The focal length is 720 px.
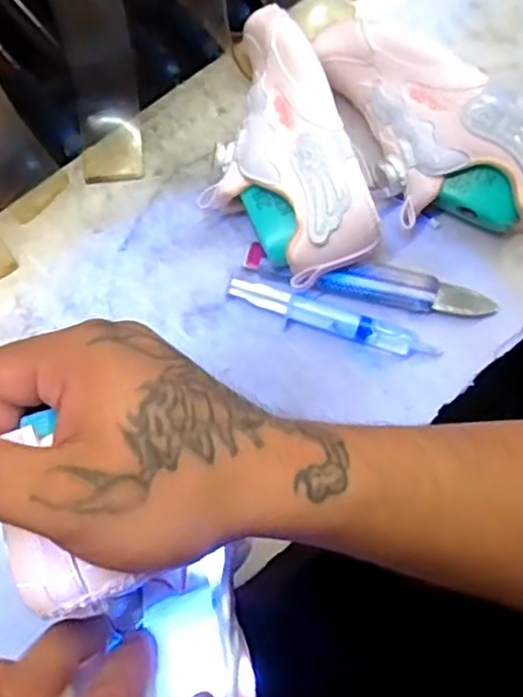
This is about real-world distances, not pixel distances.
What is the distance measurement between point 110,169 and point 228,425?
30.7 centimetres

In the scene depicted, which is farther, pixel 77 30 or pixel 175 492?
pixel 77 30

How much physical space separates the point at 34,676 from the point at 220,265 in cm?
28.7

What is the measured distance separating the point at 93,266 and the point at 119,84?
0.127m

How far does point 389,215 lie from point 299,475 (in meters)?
0.273

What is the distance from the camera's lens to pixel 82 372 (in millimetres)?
251

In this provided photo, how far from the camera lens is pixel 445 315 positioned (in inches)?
18.63

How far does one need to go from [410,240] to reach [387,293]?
0.151 feet

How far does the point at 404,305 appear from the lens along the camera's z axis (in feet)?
1.522

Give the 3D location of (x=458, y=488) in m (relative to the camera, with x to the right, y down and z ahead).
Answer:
(0.072, 0.051, 0.265)

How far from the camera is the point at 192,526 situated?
243mm

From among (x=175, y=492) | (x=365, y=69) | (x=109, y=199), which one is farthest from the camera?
(x=109, y=199)

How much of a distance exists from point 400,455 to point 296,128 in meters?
0.242

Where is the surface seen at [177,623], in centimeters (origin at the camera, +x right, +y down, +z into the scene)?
(-3.6, 11.7, 31.3)

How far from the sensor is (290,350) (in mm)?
466

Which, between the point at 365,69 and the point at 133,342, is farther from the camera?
the point at 365,69

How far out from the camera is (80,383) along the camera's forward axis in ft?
0.817

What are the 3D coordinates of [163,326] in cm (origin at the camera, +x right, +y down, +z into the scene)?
(-6.6, -1.5, 47.9)

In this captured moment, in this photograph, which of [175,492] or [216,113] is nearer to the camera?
[175,492]

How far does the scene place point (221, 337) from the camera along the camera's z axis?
1.553ft

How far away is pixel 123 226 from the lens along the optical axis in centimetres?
49.2

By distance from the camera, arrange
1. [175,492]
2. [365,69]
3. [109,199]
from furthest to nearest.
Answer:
1. [109,199]
2. [365,69]
3. [175,492]

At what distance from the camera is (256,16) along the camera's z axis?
46.7 cm
